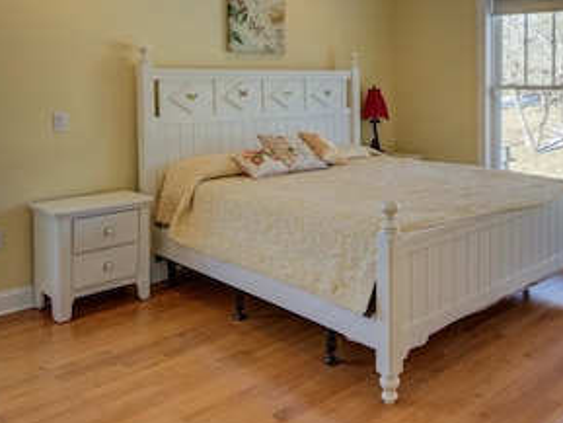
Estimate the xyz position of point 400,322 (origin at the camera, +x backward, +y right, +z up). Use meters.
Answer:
(-2.67, 0.50, -0.46)

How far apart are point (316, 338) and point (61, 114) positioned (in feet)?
6.69

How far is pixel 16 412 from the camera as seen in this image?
2.77 m

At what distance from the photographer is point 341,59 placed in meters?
5.56

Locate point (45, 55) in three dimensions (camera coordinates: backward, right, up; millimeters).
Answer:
(-3963, -1340, 905)

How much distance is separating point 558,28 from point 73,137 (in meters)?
3.62

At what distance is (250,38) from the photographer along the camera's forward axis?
4.86 metres

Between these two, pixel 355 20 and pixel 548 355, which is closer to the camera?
pixel 548 355

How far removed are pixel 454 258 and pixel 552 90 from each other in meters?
2.73

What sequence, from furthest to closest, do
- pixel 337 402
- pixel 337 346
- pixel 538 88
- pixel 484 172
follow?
pixel 538 88 > pixel 484 172 > pixel 337 346 > pixel 337 402

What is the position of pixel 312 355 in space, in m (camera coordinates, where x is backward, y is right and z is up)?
(-3.17, 0.16, -0.70)

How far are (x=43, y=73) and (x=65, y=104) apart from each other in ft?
0.70

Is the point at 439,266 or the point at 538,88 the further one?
the point at 538,88

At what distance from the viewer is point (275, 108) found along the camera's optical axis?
497cm

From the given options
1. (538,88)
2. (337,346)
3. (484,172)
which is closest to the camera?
(337,346)

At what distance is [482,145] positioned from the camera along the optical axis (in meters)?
5.41

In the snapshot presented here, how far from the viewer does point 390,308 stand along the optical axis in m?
2.62

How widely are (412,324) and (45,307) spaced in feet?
7.56

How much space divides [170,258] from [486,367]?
2.16m

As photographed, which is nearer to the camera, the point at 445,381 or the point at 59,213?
the point at 445,381

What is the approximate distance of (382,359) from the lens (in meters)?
2.66

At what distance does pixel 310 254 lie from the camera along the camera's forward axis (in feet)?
10.0

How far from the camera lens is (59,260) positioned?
3.73 meters
